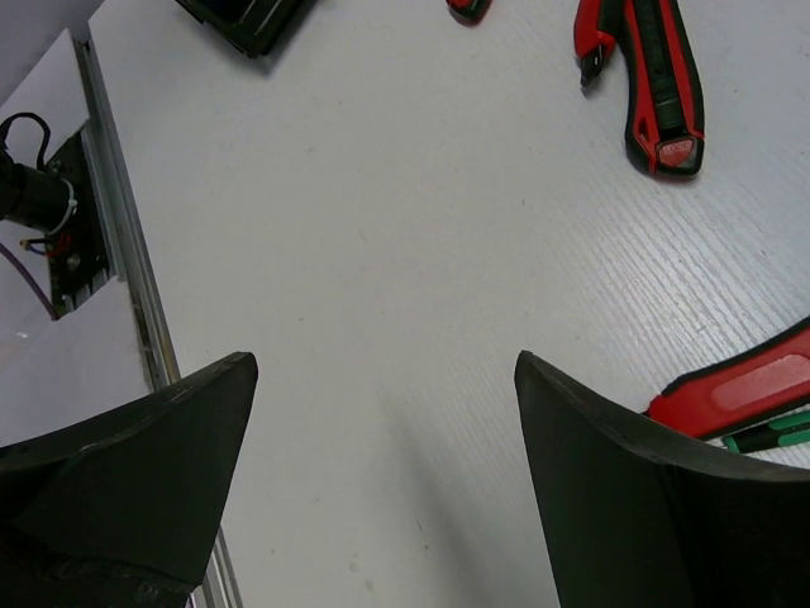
**Say whether the arm needs to shift left or right to align with the red-and-black tool handle seen at (x=763, y=383).**
Right.

**What's the approach distance from the fingertips to the red-and-black tool handle seen at (x=763, y=383), in mm?**
36 mm.

